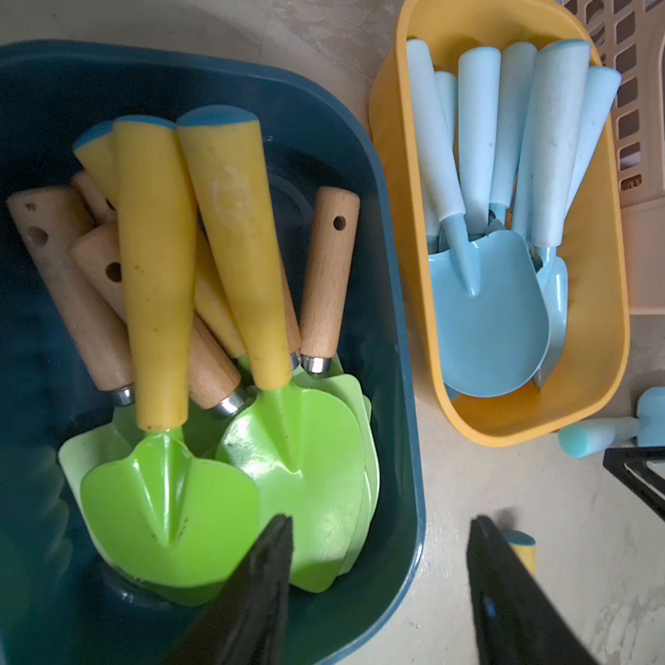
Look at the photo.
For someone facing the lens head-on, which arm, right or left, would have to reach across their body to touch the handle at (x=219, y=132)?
Left
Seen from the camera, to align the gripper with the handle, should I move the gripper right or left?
Left
